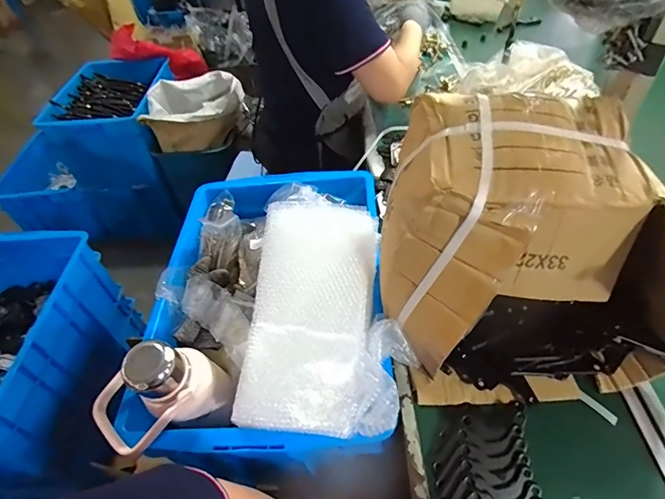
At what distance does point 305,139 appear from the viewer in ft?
3.453

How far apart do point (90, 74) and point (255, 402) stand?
5.837 feet

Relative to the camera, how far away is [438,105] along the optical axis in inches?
17.59

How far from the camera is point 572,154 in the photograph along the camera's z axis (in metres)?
0.408

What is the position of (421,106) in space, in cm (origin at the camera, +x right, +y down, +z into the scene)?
(10.1, -16.0, 46.3)

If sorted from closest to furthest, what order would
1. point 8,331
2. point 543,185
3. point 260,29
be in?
point 543,185
point 260,29
point 8,331

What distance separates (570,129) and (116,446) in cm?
64.3

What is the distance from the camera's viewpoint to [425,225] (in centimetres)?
42.7

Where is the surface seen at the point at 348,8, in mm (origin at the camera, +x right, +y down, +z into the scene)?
(34, -501, 866)

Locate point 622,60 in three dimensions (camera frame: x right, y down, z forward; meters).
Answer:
(0.326, -0.210, 0.462)

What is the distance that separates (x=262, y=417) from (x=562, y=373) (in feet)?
1.315

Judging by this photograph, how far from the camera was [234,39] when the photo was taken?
2.551 m

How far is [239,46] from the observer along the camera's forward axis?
2.541 metres

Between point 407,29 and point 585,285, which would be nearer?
point 585,285

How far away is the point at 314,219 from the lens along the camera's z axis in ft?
1.870

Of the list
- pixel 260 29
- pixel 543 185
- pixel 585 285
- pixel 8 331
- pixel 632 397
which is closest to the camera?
pixel 543 185

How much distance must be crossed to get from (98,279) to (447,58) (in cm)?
117.2

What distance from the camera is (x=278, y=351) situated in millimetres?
520

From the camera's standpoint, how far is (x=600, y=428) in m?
0.495

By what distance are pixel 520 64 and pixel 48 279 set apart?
4.516 ft

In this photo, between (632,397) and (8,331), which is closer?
(632,397)

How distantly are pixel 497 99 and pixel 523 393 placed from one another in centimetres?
36.5
